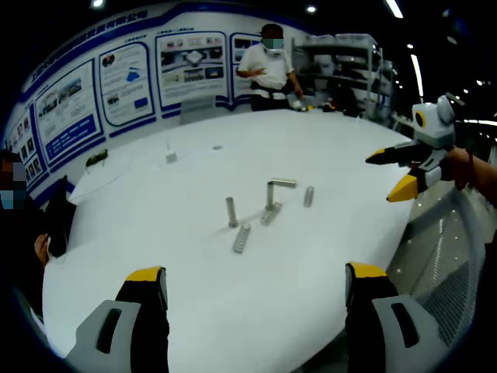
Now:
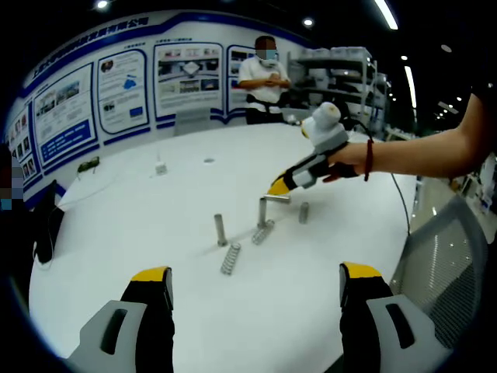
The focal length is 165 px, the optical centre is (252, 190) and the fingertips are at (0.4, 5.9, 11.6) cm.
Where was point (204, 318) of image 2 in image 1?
[216, 296]
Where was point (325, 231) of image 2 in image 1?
[330, 215]
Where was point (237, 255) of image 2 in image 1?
[247, 235]
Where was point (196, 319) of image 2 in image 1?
[208, 297]
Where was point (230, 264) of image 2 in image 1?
[241, 244]
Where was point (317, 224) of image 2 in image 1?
[322, 208]
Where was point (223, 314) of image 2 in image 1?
[234, 290]
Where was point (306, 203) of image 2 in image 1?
[311, 187]
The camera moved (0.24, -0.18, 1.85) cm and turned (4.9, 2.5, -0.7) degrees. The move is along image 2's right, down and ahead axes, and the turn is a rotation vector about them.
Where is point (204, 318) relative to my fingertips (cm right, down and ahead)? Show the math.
Match in image 1: (216, 296)
Lens distortion: too large to triangulate
Depth by eye ≈ 14.6 cm
Right of the camera ≈ -5.7 cm
Down from the camera ≈ 15.3 cm
Offset = (right, down, depth) − fingertips = (-5.7, 15.3, 14.6) − (0.4, 5.9, 11.6) = (-6.1, 9.4, 3.0) cm
Between the fingers? no
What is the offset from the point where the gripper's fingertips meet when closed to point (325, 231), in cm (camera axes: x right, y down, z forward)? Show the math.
Match in image 1: (330, 215)
Lens distortion: small
Without the rotation = (330, 215) rotated by (-4.9, -2.5, 0.7) degrees = (322, 230)
Parallax in x = 322 − 325 = -3 px, too small to triangulate
Depth by eye ≈ 27.3 cm
Right of the camera ≈ 13.3 cm
Down from the camera ≈ 7.6 cm
Offset = (right, down, depth) − fingertips = (13.3, 7.6, 27.3) − (0.4, 5.9, 11.6) = (12.9, 1.7, 15.7) cm
Between the fingers? no
